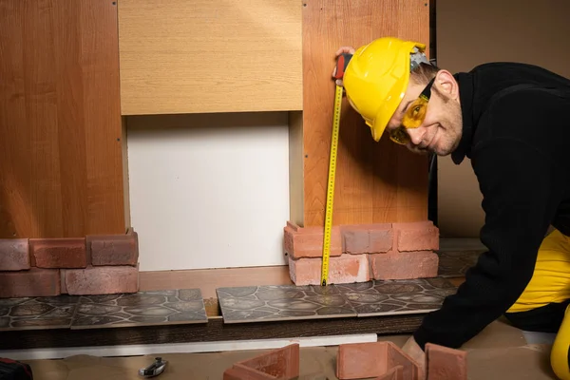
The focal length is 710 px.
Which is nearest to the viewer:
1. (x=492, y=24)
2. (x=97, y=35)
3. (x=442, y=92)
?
(x=442, y=92)

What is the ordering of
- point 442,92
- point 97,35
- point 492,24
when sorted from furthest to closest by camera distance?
point 492,24 > point 97,35 > point 442,92

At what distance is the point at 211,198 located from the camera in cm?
330

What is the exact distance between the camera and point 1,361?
2.05 metres

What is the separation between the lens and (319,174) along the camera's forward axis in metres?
2.94

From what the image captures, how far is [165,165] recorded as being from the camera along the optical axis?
3.24 metres

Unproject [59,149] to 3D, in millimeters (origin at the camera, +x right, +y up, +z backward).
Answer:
(-891, 159, -2785)

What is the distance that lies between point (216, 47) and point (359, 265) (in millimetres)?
1075

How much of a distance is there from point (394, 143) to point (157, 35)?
42.0 inches

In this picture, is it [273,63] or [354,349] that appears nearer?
[354,349]

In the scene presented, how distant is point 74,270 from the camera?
2.81 m

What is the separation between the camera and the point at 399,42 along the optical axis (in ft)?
7.43

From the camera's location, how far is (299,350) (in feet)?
8.19

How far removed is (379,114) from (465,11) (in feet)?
6.27

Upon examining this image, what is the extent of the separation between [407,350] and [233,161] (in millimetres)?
1362

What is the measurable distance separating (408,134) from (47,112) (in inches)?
56.6

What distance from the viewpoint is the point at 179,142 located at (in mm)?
3242

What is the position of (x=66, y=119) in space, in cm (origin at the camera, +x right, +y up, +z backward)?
(-86, 28, -277)

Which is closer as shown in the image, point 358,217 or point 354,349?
point 354,349

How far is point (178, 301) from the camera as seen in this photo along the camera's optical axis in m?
2.74

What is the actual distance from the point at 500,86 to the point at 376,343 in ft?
2.94

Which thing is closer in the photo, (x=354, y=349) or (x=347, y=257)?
(x=354, y=349)

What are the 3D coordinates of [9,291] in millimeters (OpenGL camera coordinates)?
(-1088, -399, -2781)
